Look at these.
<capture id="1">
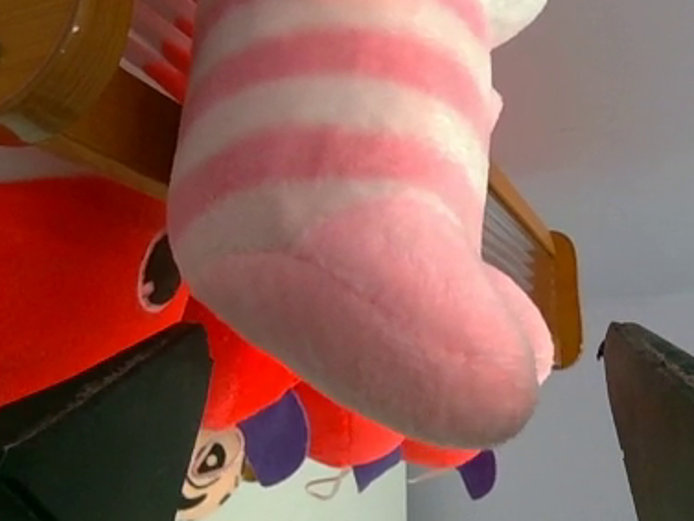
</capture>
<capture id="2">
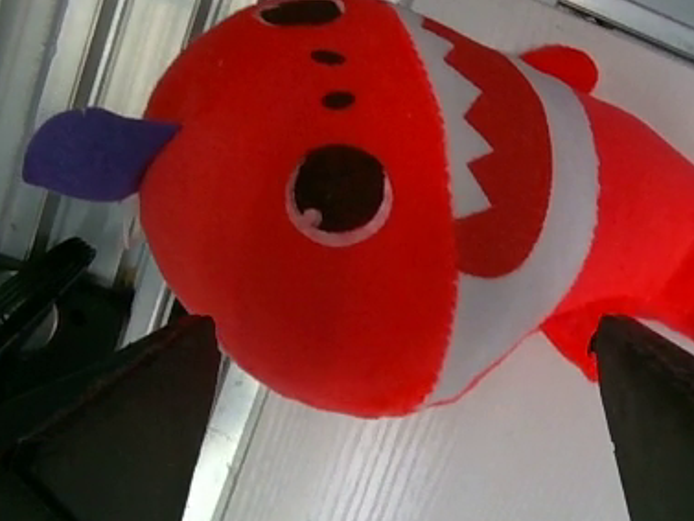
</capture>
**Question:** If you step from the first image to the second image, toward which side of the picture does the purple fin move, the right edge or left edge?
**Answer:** left edge

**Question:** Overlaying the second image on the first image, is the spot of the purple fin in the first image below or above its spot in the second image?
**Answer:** below

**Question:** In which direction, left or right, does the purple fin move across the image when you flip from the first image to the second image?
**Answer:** left

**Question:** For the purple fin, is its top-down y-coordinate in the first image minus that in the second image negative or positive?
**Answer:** positive

